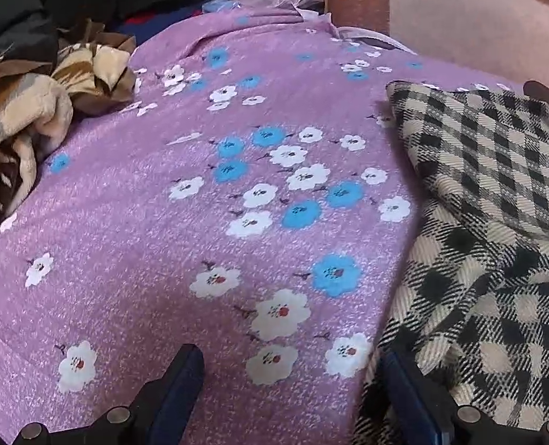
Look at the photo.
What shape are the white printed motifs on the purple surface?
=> They are shaped like flowers with rounded petals.
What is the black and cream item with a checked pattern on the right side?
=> A piece of checked fabric
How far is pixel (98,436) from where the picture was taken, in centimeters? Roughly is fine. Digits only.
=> 6
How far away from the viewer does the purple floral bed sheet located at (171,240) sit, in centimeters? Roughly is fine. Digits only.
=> 17
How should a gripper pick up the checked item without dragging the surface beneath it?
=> Pinch a raised fold gently and lift it straight up before moving it sideways.
